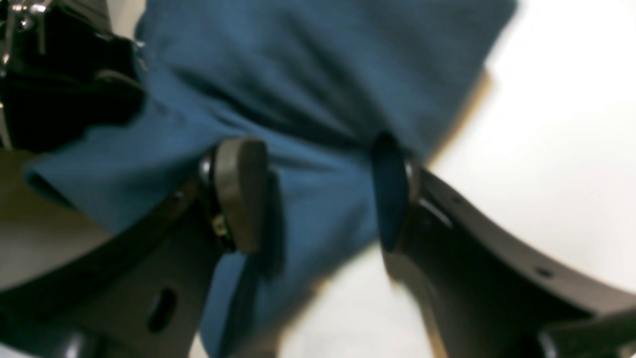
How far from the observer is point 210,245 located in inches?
3.36

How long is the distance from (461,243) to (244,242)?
65 mm

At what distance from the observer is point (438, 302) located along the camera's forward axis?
7.7cm

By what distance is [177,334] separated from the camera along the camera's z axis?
71 millimetres

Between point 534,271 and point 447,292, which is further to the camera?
point 447,292

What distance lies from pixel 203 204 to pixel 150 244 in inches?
0.86

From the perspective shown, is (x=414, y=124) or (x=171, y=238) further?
(x=414, y=124)

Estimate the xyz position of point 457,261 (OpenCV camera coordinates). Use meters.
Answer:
(0.035, 0.021, 0.068)

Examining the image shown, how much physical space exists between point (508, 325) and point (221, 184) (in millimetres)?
78

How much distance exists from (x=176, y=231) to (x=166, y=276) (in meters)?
0.011

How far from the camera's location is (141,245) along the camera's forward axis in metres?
0.061

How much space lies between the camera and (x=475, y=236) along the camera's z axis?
0.204 feet

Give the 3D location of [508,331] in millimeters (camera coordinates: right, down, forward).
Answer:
(39, 31, 55)

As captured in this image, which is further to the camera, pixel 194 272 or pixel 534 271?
pixel 194 272

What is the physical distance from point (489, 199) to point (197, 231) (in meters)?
0.104

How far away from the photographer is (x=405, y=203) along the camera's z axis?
0.272 feet

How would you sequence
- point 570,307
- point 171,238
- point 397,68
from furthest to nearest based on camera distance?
1. point 397,68
2. point 171,238
3. point 570,307

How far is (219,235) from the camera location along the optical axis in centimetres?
8.9

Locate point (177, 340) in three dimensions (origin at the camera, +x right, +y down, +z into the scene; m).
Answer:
(-0.037, 0.042, 0.071)

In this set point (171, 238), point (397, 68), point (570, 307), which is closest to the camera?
point (570, 307)

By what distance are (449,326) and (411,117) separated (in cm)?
6.9

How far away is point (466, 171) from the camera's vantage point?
0.360 ft

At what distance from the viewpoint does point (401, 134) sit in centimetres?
10.2
